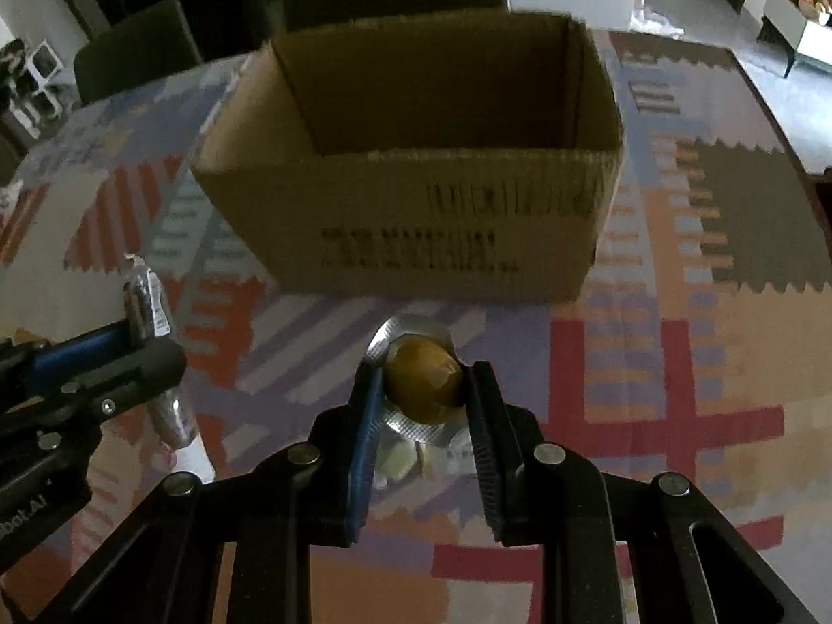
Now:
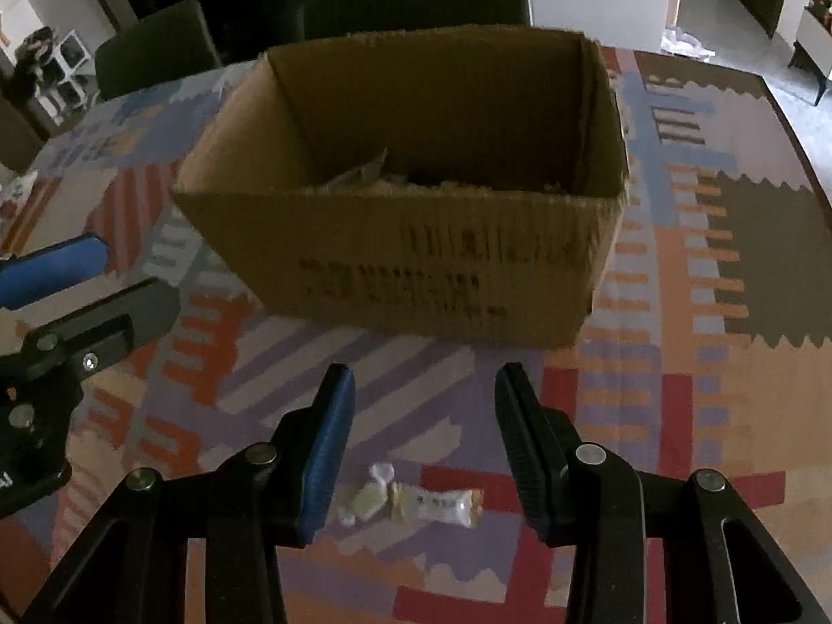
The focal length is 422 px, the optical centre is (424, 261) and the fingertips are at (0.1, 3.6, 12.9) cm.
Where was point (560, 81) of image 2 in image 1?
[549, 57]
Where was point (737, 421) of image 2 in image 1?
[733, 360]
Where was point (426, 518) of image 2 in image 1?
[456, 472]
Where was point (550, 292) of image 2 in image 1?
[560, 244]
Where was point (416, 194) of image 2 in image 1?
[440, 156]
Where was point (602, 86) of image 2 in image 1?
[591, 59]
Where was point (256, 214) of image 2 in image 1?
[286, 186]
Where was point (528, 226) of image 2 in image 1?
[543, 180]
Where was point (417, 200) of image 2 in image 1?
[442, 161]
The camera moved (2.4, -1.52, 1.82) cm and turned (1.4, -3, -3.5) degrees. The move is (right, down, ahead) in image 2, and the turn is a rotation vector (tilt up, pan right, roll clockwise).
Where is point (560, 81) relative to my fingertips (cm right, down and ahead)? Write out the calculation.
Match in image 1: (549, 57)
Lens distortion: too large to triangulate
Depth by eye ≈ 24.9 cm
Right of the camera ≈ 8.9 cm
Down from the camera ≈ -11.9 cm
From the fingertips = (right, down, depth) − fingertips = (8.9, -11.9, 24.9) − (0.1, 3.6, 12.9) = (8.8, -15.5, 12.0) cm
Between the fingers? no
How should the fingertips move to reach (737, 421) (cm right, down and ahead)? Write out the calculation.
Match in image 1: (733, 360)
Lens distortion: too large to triangulate
Depth by eye ≈ 21.8 cm
Right of the camera ≈ 21.8 cm
Down from the camera ≈ 11.1 cm
From the fingertips = (right, down, depth) − fingertips = (21.8, 11.1, 21.8) − (0.1, 3.6, 12.9) = (21.7, 7.5, 8.9) cm
Between the fingers? no
